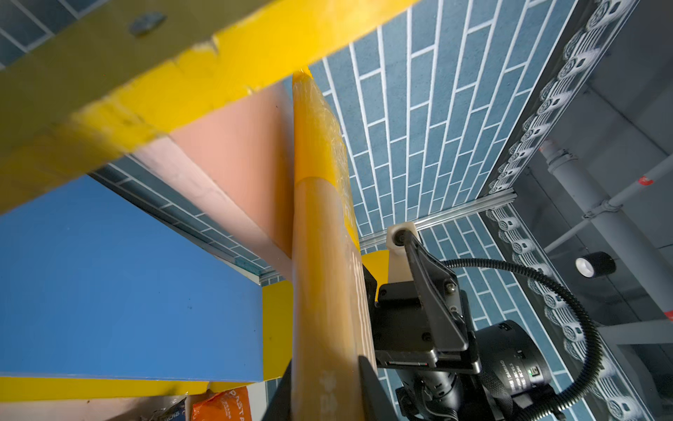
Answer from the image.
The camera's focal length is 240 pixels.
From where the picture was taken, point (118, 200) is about 31.3 cm away.
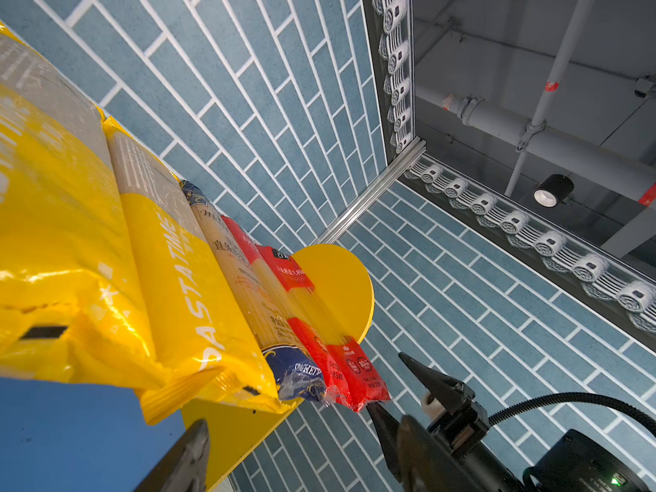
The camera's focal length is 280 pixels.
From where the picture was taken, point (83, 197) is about 10.9 cm away.
